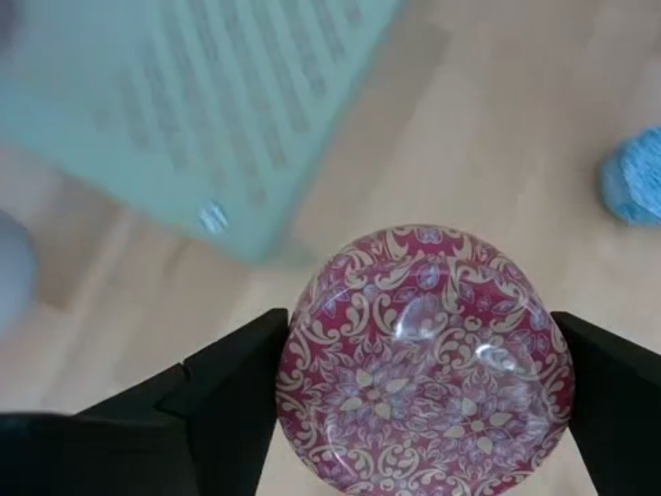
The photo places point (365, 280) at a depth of 0.08 metres.
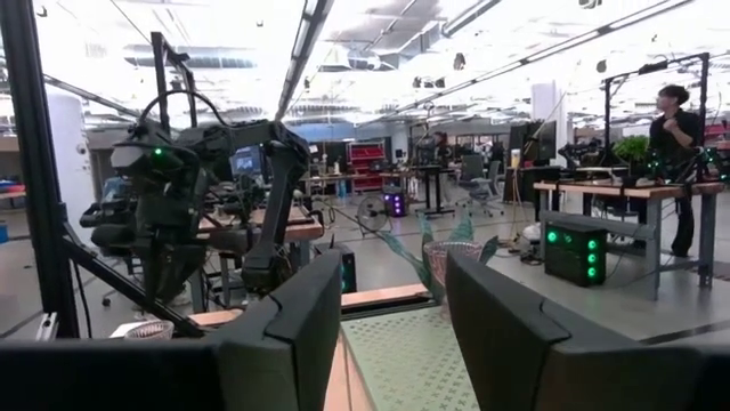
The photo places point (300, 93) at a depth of 5.42 metres.
